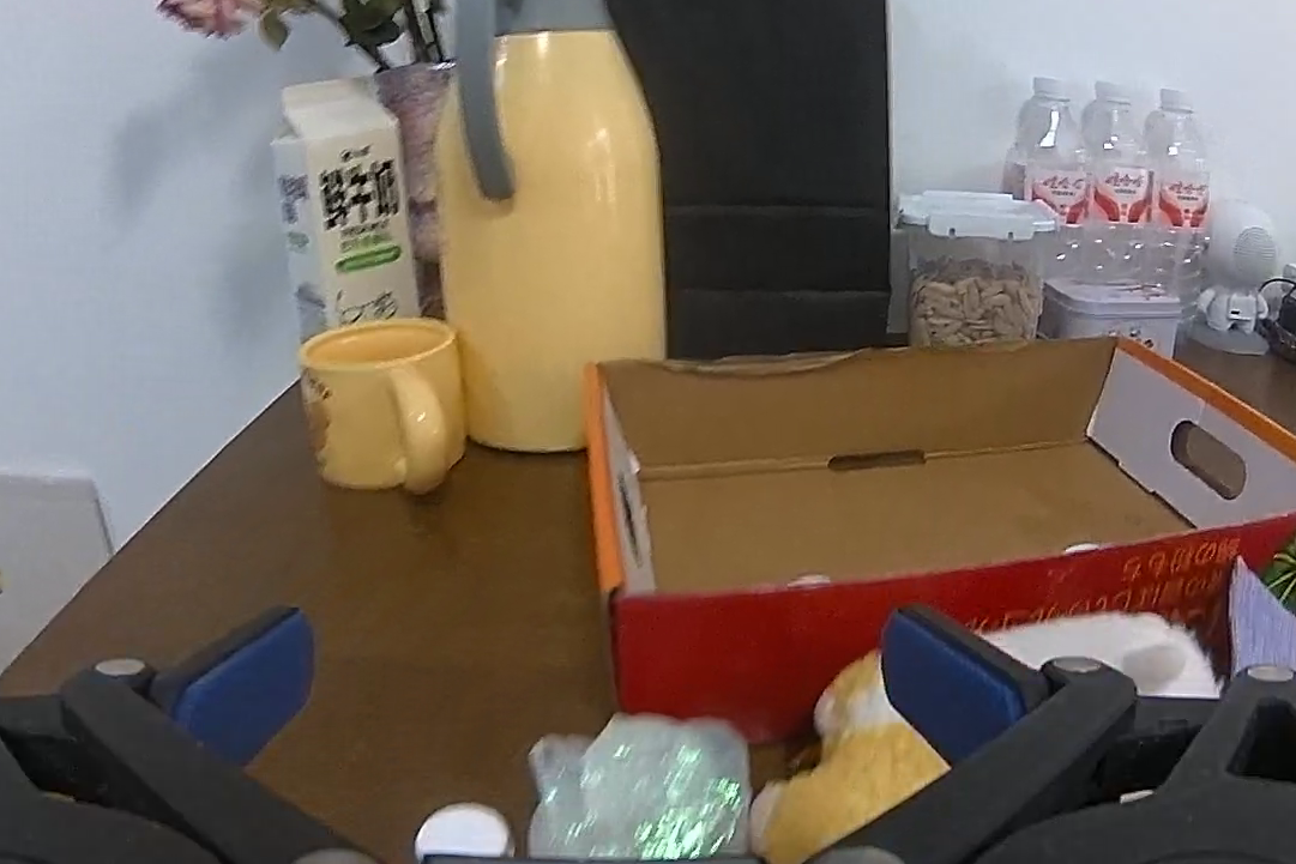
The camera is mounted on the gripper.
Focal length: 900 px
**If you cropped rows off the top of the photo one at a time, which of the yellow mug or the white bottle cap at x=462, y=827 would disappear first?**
The yellow mug

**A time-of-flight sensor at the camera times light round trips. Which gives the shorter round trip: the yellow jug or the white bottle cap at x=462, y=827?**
The white bottle cap

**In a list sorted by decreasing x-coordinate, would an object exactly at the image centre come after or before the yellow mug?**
Before

